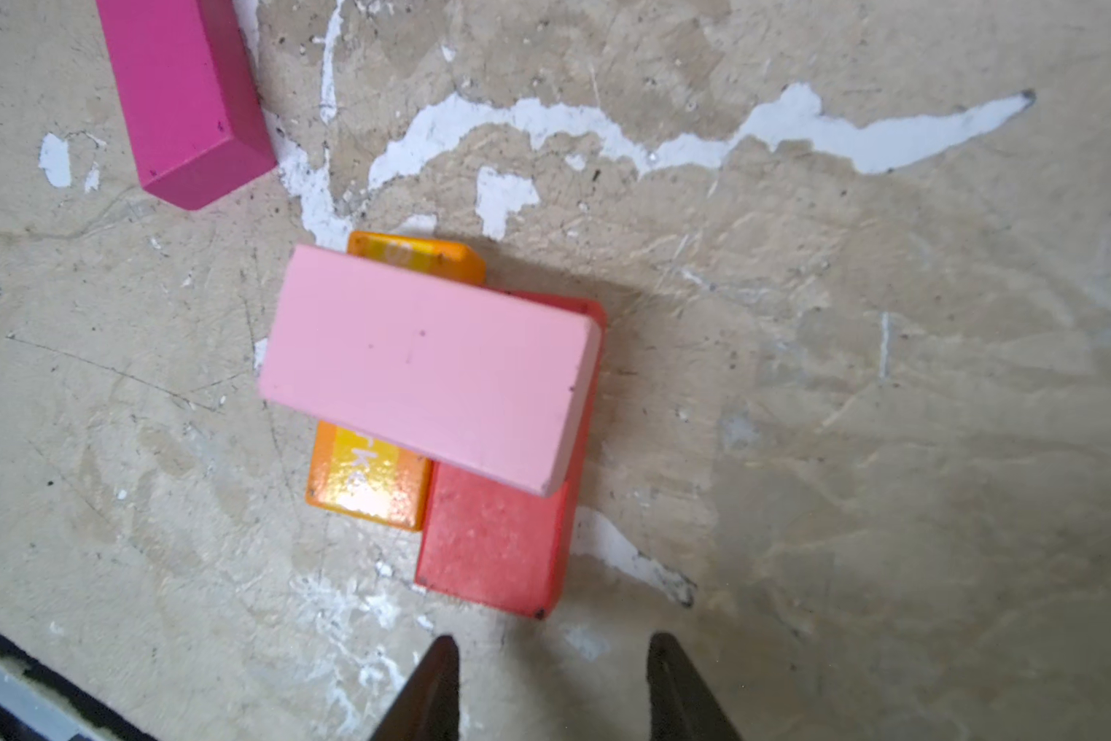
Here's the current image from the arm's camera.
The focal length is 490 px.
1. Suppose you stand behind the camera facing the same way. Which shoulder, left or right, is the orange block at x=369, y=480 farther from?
Right
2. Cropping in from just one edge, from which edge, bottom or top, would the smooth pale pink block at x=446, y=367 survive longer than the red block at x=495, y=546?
Bottom
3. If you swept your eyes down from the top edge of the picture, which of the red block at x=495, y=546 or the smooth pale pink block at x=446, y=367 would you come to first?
The smooth pale pink block
